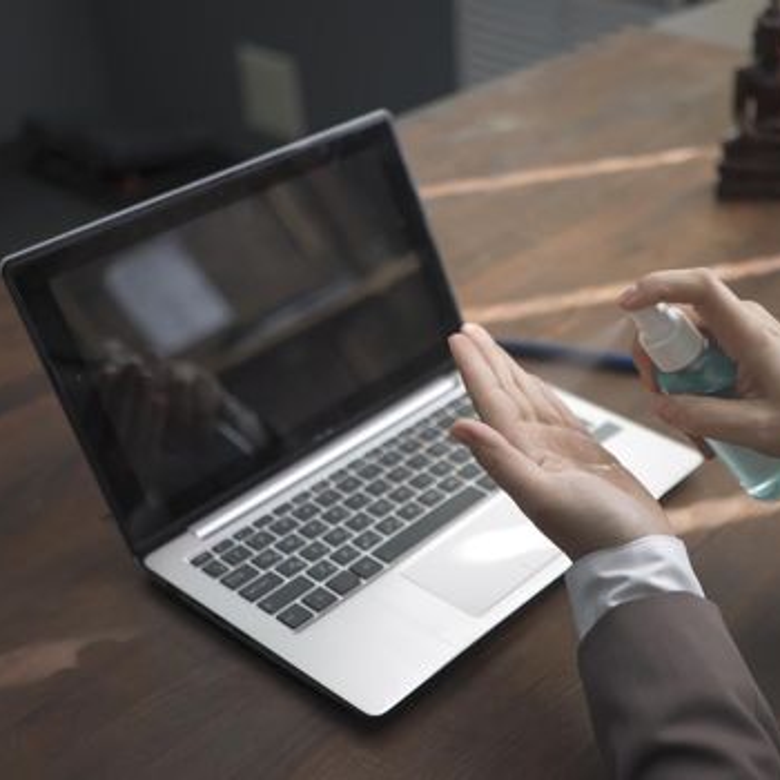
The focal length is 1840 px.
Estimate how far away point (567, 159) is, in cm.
172.3
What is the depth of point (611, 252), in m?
1.55
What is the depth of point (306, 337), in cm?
124.7
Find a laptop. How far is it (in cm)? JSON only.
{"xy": [295, 413], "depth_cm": 122.9}
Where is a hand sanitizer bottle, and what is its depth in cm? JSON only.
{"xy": [712, 379], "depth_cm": 116.4}
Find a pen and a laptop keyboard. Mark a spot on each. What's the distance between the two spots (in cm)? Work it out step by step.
Pen: pixel (569, 355), depth ≈ 137.9 cm
Laptop keyboard: pixel (351, 522), depth ≈ 117.7 cm
Offset across the image ≈ 18.1 cm
Depth offset = 137.9 - 117.7 = 20.2 cm
Straight-line distance = √(offset across the image² + depth offset²) = √(18.1² + 20.2²) = 27.1 cm
